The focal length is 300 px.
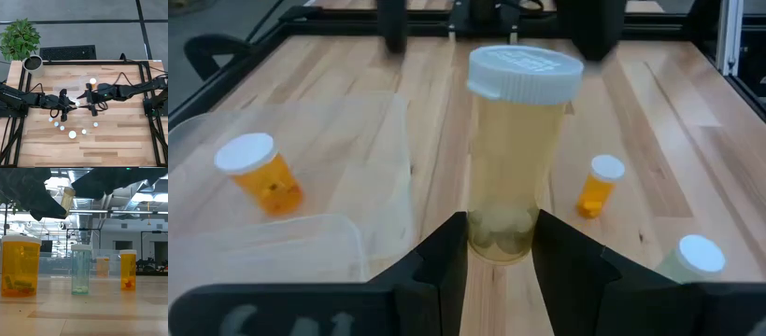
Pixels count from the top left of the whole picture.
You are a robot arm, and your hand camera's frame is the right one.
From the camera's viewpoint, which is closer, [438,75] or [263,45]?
[438,75]

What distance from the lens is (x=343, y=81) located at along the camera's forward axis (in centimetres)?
45.4

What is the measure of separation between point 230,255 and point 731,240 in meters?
0.409

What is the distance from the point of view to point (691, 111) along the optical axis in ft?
1.303

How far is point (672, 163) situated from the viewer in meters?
0.335

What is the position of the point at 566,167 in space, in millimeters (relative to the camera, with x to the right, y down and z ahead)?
(106, -4, 333)

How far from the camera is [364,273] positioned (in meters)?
0.251

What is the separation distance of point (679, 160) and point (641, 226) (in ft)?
0.368

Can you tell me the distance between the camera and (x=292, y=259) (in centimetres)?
22.6

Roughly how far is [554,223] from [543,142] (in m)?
0.027

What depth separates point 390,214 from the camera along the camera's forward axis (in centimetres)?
29.4

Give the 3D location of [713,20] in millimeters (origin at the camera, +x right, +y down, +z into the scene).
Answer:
(399, -248, 492)

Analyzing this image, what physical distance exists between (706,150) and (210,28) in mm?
3504

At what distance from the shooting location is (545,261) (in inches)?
3.48

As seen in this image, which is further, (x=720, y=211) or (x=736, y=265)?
(x=720, y=211)

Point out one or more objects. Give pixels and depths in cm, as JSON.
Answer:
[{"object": "pale medicine bottle", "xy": [517, 153], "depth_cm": 7.8}, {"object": "bin", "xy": [308, 140], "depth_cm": 36.7}]

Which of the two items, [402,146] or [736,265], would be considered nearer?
[736,265]

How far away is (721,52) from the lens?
0.466m
